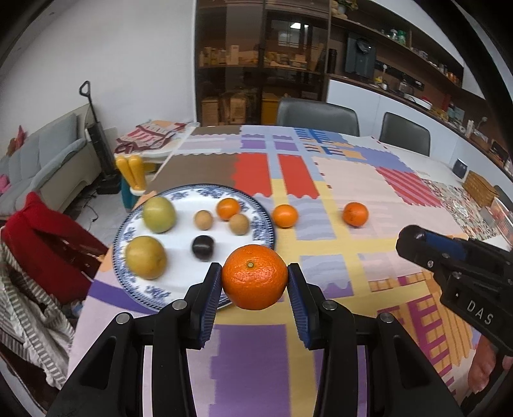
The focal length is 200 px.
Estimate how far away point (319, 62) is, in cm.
90.9
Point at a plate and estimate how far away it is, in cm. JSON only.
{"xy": [186, 269], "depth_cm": 21.0}
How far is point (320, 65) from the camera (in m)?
0.925
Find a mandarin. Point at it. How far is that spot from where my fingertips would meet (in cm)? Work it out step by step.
Where the fingertips would meet: at (253, 269), depth: about 13.1 cm
Mandarin: at (253, 277), depth: about 9.7 cm
Ahead = object depth - fingertip depth = 9.7 - 13.1 = -3.4 cm
Right of the fingertips: about 0.0 cm
Down from the fingertips: about -0.5 cm
Total distance = sqrt(ahead^2 + right^2 + down^2) = sqrt((-3.4)^2 + 0.0^2 + (-0.5)^2) = 3.4 cm
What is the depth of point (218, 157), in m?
0.434
